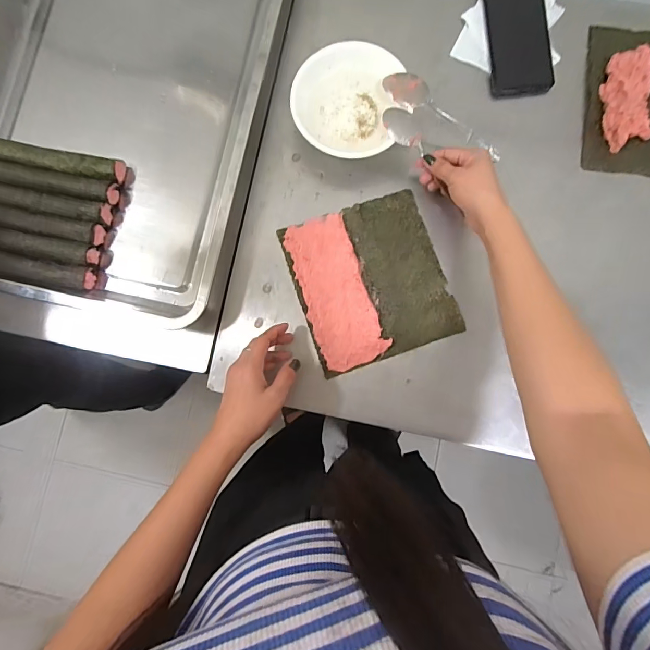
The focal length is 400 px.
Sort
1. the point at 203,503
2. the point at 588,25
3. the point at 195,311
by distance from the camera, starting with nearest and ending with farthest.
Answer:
the point at 203,503 < the point at 195,311 < the point at 588,25

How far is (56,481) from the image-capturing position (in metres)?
1.335

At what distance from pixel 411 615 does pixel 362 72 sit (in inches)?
21.70

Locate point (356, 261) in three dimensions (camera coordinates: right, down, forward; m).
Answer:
(0.040, -0.080, 0.499)

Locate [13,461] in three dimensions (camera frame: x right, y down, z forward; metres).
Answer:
(-0.970, 0.423, 1.271)

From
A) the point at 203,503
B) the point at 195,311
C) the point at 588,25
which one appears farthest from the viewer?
the point at 588,25

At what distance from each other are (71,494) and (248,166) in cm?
136.2

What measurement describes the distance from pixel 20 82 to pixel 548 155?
707mm

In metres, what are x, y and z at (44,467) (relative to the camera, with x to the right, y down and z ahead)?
(-0.899, 0.453, 1.307)

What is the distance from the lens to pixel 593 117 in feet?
1.646

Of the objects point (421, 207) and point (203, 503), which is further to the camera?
point (421, 207)

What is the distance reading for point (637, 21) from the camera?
1.690 ft

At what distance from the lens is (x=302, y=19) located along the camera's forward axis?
53.9 centimetres

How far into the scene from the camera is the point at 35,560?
53.50 inches

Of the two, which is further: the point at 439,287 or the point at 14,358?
the point at 14,358

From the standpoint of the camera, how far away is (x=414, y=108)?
474 mm

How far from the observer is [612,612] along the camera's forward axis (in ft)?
0.677

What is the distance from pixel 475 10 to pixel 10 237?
66.7 cm

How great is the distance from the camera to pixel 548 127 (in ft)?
1.677

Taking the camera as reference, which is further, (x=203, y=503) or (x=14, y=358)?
(x=14, y=358)

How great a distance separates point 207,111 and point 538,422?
0.551 meters

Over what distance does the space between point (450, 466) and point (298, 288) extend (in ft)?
3.125

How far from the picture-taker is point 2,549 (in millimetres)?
1316
